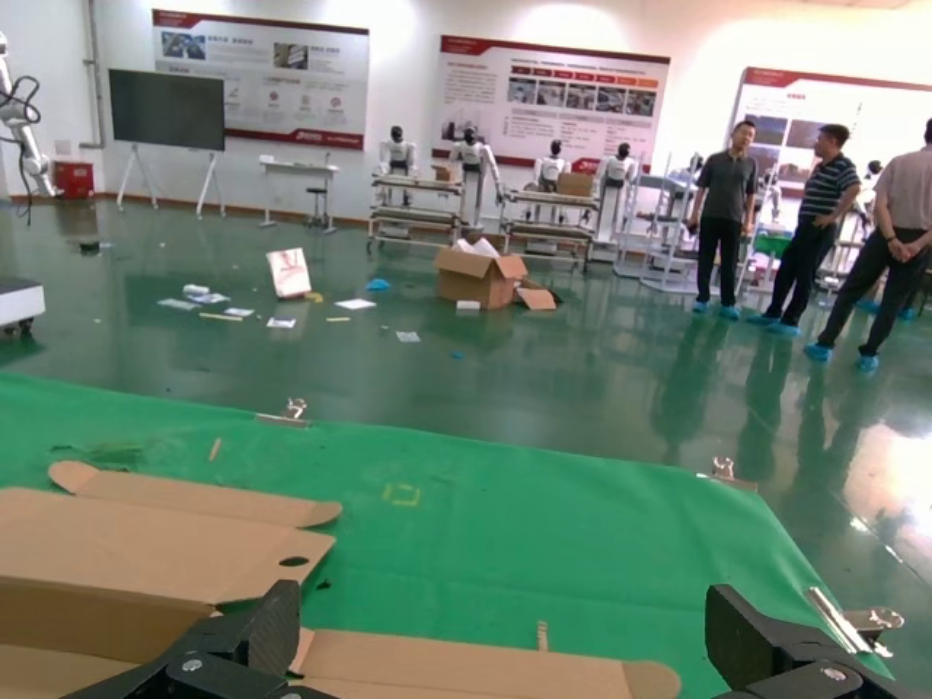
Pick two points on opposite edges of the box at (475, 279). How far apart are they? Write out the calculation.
True span ≈ 58.2 cm
Opposite edges: (439, 275), (512, 283)
Span in pixels = √((512 − 439)² + (283 − 275)²) = 73 px
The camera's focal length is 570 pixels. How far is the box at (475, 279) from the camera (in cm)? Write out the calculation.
Distance from the camera = focal length × true span ÷ span in pixels = 570 × 58.2 ÷ 73 = 454.4 cm
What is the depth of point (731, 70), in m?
5.205
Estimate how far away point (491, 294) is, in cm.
434.4
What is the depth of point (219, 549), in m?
0.482
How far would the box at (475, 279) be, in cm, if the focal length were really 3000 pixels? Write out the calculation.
Distance from the camera = focal length × true span ÷ span in pixels = 3000 × 58.2 ÷ 73 = 2391.8 cm
